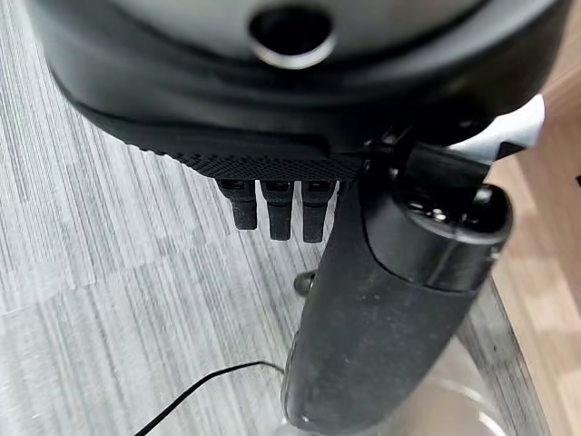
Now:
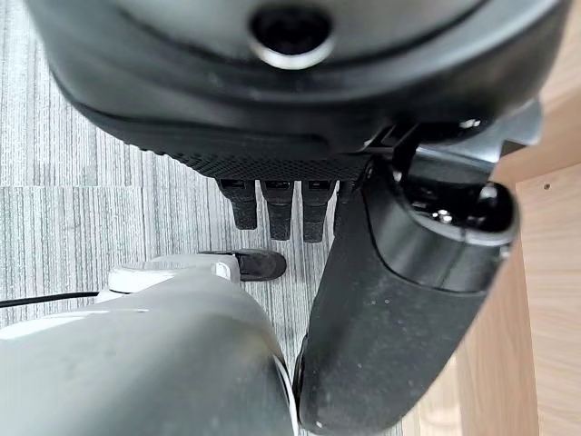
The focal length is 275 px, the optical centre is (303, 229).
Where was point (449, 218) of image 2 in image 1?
on the gripper
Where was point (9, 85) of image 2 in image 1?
[117, 184]
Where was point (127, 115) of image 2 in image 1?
on the gripper
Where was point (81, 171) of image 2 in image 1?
[191, 234]
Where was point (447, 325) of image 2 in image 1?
on the gripper
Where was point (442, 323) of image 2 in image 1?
on the gripper
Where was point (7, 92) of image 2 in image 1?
[117, 189]
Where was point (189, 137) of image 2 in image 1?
on the gripper
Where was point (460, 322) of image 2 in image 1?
on the gripper
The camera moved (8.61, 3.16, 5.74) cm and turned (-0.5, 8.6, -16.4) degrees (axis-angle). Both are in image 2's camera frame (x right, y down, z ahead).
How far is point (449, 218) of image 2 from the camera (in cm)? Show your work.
In image 1: it moves with the camera, so can't triangulate
Depth by eye: about 6.4 cm
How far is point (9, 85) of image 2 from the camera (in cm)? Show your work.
In image 1: (117, 184)
Lens distortion: too large to triangulate
Depth by eye: about 50.6 cm
